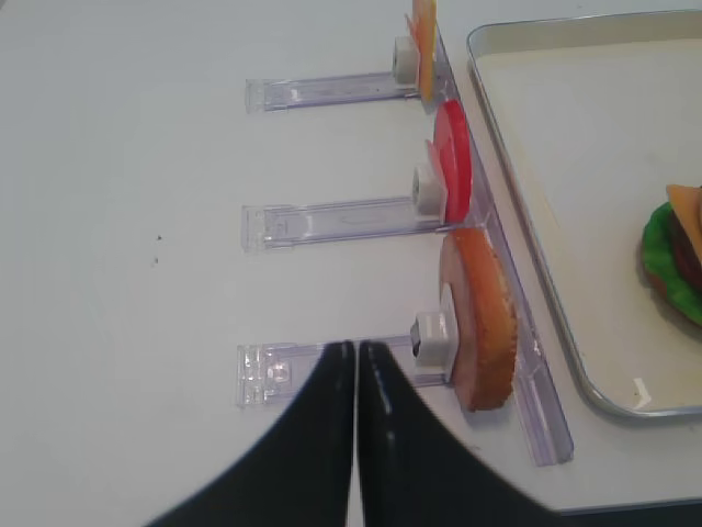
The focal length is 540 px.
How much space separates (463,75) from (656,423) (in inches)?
12.78

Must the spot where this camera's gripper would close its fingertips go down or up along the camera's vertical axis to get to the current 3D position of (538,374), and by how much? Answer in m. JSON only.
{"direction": "down", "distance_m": 0.051}

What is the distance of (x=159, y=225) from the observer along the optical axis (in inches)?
16.59

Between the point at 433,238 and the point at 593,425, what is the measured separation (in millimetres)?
155

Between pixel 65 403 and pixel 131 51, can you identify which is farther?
pixel 131 51

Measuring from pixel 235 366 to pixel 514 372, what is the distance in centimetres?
17.4

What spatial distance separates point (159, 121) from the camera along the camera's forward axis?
493mm

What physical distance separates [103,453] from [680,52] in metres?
0.551

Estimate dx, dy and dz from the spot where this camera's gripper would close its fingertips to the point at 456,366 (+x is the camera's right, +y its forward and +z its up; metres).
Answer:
(0.057, 0.180, -0.043)

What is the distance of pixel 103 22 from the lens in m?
0.593

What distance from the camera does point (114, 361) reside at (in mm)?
357

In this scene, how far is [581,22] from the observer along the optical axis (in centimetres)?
49.5

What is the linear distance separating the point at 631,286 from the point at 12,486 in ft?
1.311

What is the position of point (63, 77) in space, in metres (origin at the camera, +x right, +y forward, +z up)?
(-0.288, 0.540, 0.161)

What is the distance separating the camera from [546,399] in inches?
12.10

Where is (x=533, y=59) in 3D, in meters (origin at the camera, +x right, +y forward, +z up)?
(0.166, 0.494, 0.163)

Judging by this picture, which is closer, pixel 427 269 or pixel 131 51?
pixel 427 269

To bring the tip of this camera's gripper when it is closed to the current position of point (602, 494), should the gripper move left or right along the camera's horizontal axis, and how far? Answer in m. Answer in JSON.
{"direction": "right", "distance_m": 0.130}

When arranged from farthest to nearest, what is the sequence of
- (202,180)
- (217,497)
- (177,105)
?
(177,105), (202,180), (217,497)

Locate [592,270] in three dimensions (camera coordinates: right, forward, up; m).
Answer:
(0.161, 0.361, -0.021)

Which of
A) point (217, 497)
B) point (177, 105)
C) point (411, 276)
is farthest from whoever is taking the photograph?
point (177, 105)

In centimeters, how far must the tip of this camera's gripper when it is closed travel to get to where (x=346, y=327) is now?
23.8

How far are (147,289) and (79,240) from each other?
8.0 cm

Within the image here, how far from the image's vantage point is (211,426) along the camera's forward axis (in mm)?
327

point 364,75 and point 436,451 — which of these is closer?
point 436,451

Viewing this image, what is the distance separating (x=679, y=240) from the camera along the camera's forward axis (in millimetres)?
331

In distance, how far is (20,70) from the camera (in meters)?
0.550
